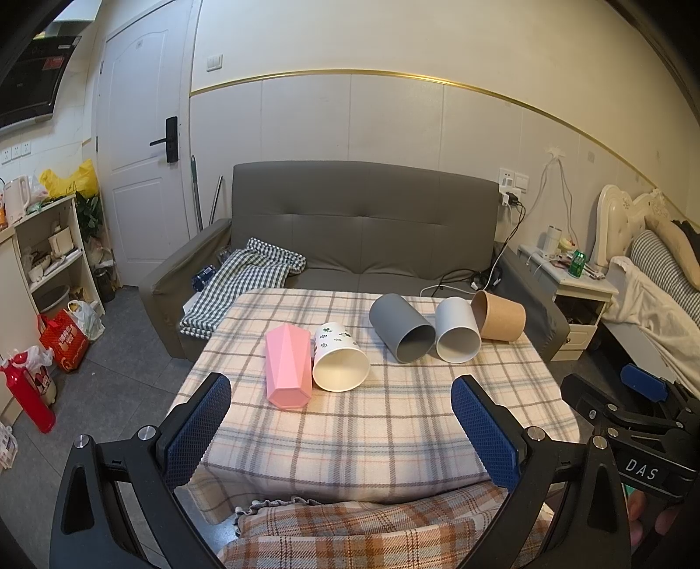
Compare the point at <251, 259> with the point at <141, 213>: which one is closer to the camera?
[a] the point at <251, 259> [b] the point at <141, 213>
[a] the point at <251, 259>
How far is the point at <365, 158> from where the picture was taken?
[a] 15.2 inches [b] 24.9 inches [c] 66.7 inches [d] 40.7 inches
[d] 40.7 inches
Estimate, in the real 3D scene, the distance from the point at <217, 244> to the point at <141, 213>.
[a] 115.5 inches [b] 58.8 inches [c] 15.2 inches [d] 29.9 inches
[d] 29.9 inches
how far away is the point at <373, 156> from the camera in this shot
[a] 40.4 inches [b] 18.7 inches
[a] 40.4 inches
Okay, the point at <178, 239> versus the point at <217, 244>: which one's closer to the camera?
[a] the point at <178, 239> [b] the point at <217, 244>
[b] the point at <217, 244>
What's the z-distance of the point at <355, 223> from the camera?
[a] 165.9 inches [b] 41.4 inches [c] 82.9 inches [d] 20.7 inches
[b] 41.4 inches
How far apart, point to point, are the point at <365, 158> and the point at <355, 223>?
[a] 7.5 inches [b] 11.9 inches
[b] 11.9 inches
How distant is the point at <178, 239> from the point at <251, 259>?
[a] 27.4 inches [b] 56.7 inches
[a] 27.4 inches
